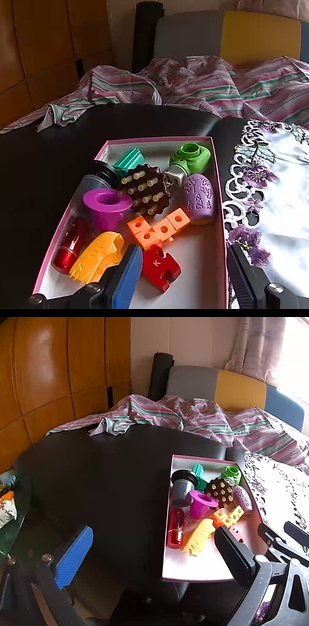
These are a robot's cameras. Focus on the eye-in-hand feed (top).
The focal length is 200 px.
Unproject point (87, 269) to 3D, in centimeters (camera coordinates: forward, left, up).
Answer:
(17.3, 7.1, -11.1)

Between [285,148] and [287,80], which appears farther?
[287,80]

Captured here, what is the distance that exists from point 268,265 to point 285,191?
0.433ft

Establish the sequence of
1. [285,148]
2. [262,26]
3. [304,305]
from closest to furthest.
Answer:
[304,305] → [285,148] → [262,26]

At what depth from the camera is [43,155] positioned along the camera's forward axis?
1.506 ft

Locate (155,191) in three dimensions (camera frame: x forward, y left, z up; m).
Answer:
(0.230, -0.001, -0.042)

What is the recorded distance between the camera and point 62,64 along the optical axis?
1088 millimetres

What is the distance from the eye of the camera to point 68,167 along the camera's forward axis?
15.35 inches

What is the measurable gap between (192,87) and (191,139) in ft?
1.340

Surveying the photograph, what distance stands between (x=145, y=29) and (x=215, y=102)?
79.9 centimetres

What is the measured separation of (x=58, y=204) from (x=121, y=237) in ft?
0.491

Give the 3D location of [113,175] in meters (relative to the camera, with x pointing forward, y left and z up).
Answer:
(0.268, 0.054, -0.027)

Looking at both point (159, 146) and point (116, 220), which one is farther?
point (159, 146)

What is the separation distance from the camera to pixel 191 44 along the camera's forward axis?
93.3 cm

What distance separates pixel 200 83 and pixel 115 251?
63.2 cm

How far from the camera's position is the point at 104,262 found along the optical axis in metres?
0.182

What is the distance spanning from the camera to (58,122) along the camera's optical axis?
0.599 metres

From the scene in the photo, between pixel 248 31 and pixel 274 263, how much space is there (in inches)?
38.68

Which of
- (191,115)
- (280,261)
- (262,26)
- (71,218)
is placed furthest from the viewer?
(262,26)

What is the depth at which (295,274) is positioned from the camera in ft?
0.493

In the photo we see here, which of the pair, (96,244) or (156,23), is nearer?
(96,244)

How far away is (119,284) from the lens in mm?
75

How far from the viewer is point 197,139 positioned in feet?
1.111
